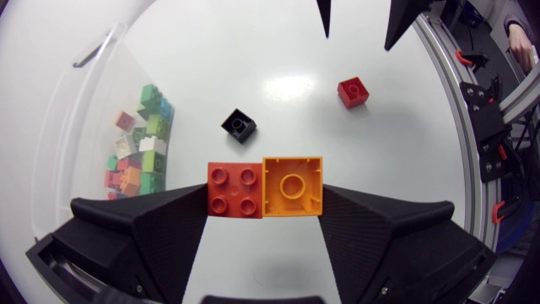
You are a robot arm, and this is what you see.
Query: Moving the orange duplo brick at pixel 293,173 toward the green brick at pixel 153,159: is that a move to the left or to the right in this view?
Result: left
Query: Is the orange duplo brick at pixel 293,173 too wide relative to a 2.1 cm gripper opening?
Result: Yes.
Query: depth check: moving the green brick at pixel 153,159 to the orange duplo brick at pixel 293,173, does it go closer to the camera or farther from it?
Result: closer
